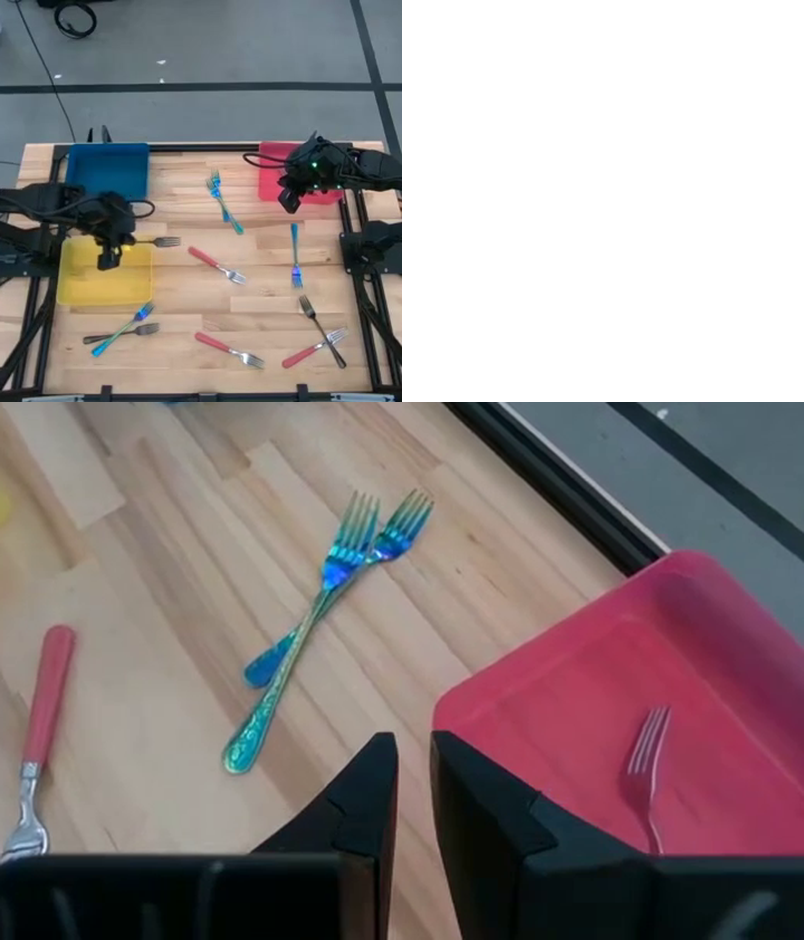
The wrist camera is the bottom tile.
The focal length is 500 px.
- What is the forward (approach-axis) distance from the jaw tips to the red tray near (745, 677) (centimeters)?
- 17.5 centimeters.
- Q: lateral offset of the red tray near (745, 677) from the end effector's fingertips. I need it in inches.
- Right by 8.3 inches.
